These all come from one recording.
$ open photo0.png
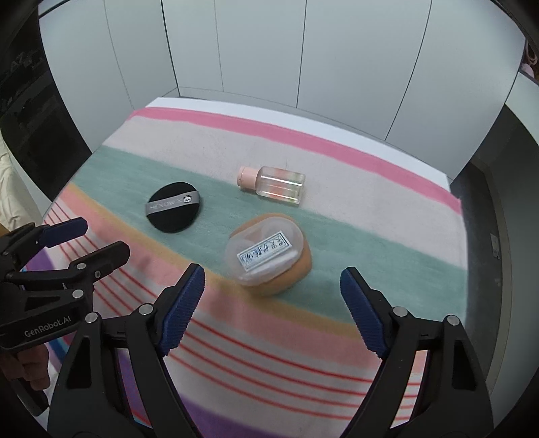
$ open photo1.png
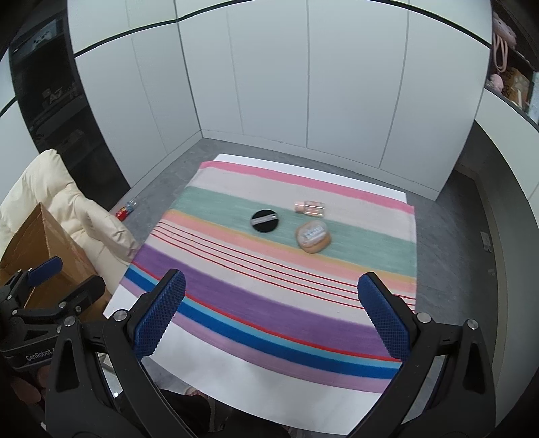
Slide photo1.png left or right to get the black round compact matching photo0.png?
Left
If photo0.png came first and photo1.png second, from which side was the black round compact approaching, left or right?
Left
